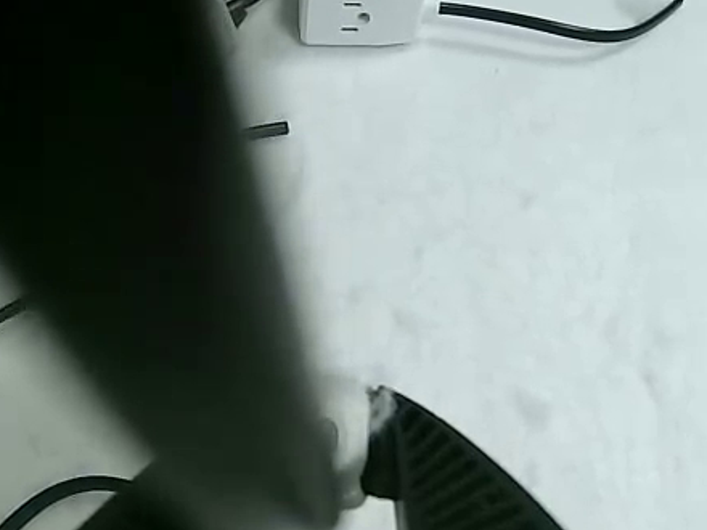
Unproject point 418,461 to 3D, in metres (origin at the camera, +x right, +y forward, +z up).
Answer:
(0.010, 0.112, -0.031)

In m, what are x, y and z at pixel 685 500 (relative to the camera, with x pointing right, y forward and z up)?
(0.109, 0.233, -0.077)

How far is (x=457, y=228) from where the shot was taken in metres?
0.27

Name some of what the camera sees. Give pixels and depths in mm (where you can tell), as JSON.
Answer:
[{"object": "outlet socket", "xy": [362, 12], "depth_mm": 297}, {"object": "small white plug", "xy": [347, 453]}]

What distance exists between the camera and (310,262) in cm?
25.8

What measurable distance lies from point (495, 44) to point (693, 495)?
19.4cm

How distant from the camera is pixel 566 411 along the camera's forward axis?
0.24 meters

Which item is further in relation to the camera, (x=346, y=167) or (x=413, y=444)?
(x=346, y=167)

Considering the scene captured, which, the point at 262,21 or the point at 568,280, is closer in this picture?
the point at 568,280

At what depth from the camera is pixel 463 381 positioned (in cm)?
24.4

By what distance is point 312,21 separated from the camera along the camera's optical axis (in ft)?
0.97

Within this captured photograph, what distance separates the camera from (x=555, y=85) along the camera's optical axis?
306 mm

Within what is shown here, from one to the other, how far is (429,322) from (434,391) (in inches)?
0.99

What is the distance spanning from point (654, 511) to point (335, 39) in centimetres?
21.3

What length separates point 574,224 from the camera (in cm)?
27.7

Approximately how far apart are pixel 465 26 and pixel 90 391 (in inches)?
8.31

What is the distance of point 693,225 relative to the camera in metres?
0.28

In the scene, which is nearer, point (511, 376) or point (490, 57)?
point (511, 376)
